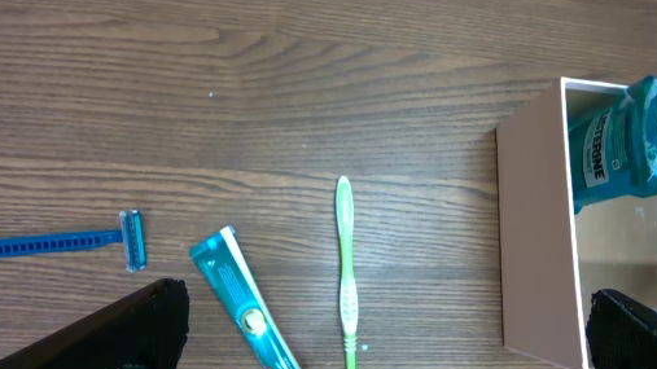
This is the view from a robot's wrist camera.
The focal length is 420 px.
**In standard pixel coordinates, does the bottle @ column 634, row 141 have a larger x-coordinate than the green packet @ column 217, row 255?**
yes

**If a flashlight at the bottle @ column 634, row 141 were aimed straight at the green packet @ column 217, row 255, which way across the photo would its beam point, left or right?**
left

